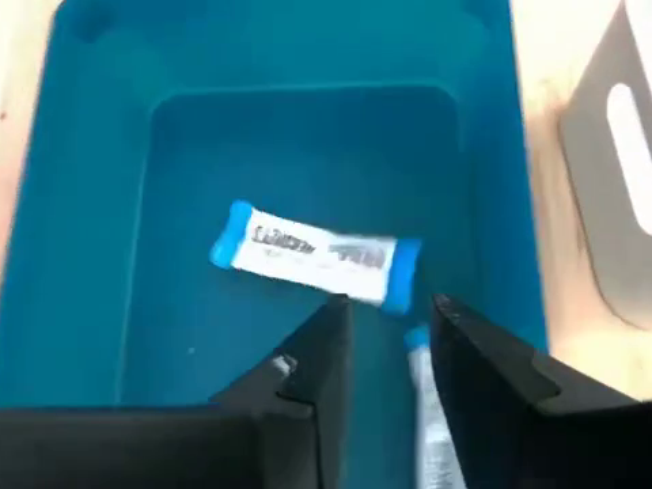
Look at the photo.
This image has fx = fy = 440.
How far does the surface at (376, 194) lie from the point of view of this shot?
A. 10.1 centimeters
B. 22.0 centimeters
B
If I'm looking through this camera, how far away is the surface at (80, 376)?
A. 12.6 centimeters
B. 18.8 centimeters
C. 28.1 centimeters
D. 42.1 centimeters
B
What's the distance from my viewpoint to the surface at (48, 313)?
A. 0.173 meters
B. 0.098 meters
A
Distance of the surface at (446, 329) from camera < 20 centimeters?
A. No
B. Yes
B
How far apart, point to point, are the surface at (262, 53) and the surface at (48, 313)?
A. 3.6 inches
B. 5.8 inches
B
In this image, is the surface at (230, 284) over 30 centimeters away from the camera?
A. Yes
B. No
B
